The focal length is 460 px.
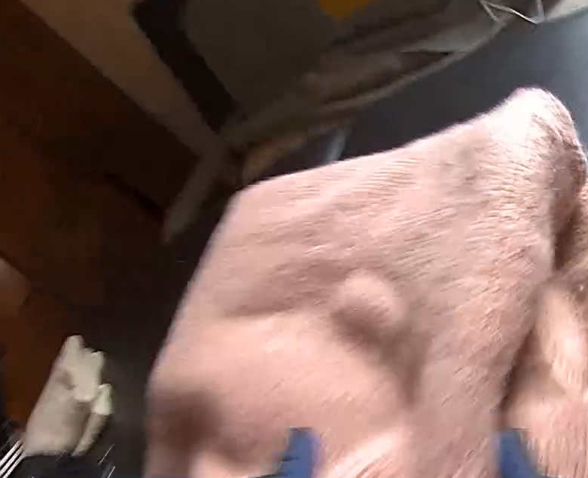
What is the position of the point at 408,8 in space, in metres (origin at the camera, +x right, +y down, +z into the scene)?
(0.193, -0.448, 0.800)

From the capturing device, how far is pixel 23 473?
0.966 feet

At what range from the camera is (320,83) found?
848 mm

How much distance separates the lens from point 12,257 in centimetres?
113.3

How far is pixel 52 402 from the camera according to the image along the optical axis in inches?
23.95

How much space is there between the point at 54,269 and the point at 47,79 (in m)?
0.602

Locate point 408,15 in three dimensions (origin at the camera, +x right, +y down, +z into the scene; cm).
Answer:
(19.4, -43.4, 80.3)

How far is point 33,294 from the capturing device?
114.3cm

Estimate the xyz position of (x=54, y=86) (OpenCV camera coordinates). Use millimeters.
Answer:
(-780, -500, 1294)

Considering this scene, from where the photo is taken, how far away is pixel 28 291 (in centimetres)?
113.6

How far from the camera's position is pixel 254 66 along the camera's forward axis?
3.473 ft

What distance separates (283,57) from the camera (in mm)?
1016

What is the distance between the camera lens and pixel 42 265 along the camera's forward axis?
3.875 ft
